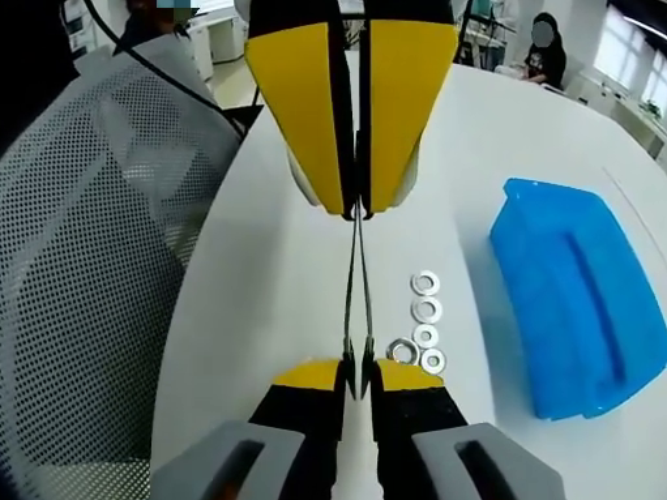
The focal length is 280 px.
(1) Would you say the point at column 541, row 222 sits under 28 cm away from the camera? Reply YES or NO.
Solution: YES.
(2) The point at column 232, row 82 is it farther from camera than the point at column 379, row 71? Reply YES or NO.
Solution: YES.
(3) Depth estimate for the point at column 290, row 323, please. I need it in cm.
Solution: Close to 16.1 cm.
